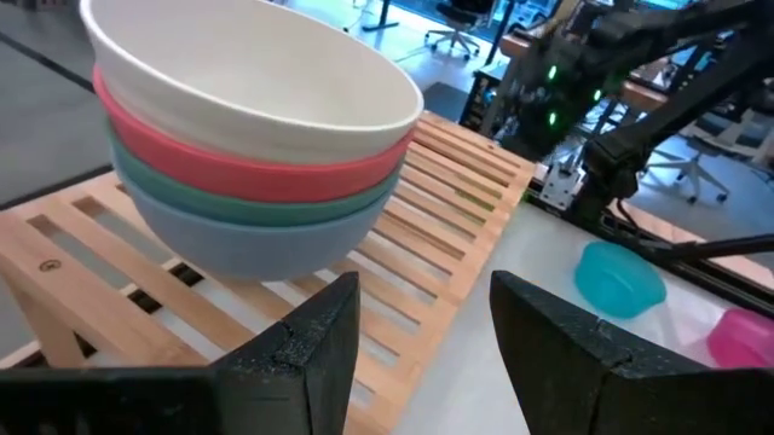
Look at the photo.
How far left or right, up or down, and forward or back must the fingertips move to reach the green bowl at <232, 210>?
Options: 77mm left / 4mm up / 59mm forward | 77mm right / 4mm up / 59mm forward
77mm left / 4mm up / 59mm forward
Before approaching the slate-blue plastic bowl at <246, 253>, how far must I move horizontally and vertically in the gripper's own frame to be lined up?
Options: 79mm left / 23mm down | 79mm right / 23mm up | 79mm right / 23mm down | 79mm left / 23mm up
79mm left / 23mm down
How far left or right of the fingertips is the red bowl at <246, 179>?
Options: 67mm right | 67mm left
67mm left
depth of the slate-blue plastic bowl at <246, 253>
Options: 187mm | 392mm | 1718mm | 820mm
187mm
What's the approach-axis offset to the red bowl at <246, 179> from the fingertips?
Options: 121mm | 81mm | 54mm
54mm
